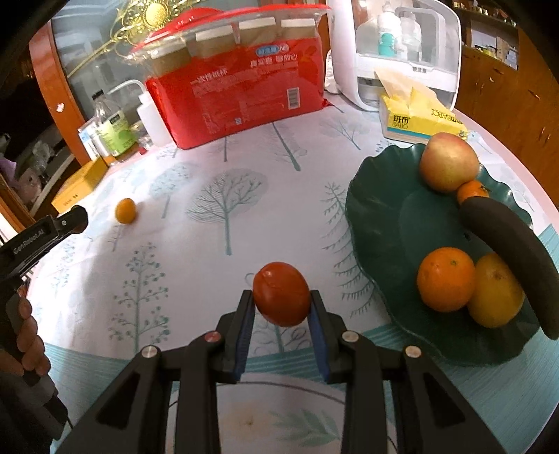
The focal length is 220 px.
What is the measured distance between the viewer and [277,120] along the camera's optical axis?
33.6 centimetres

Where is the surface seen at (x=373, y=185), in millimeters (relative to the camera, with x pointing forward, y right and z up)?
(182, 87, 52)

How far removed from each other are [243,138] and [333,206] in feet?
0.677

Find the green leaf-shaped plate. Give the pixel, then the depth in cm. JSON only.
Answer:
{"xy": [391, 224], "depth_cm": 16.9}

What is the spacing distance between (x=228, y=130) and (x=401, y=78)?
30.1 cm

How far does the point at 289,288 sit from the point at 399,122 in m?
0.280

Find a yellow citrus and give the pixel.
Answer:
(494, 290)

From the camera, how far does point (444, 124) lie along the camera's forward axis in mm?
201

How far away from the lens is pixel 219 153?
295 millimetres

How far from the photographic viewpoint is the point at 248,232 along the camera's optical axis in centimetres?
19.5

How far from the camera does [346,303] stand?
143 mm

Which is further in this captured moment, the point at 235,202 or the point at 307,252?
the point at 235,202

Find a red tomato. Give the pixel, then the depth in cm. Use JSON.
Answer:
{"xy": [281, 293], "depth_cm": 9.9}

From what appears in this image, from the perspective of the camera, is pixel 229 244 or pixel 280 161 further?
pixel 280 161

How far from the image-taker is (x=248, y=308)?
97 mm

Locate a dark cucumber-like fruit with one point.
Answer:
(514,258)

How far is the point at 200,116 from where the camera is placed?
0.277 m

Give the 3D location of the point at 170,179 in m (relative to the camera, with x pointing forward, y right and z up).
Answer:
(0.280, -0.164, 0.091)

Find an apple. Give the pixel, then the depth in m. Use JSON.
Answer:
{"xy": [449, 162], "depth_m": 0.140}

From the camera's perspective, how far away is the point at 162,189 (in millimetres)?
267

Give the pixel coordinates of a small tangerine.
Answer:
(472, 191)

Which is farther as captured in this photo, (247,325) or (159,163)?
(159,163)

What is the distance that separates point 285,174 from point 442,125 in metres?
0.242
